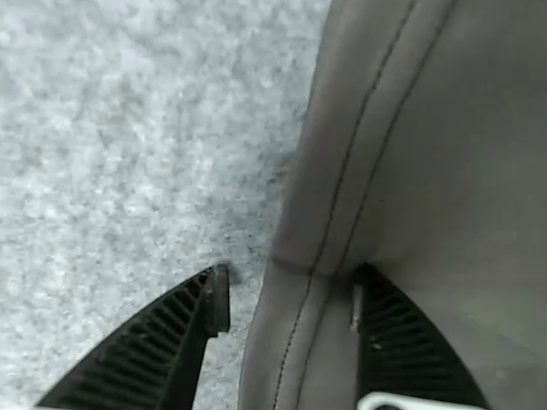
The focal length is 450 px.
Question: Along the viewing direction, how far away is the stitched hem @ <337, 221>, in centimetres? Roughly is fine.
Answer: Its depth is about 11 cm.

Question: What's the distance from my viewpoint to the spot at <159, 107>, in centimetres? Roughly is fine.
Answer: About 10 cm from the camera.

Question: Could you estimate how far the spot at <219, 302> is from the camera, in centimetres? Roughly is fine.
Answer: I'd say 11 cm.

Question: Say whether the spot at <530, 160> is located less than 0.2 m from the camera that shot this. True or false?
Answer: True

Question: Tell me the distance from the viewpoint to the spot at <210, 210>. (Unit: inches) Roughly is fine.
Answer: It's about 4 in away.

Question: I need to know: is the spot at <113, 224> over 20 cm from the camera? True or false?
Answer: False

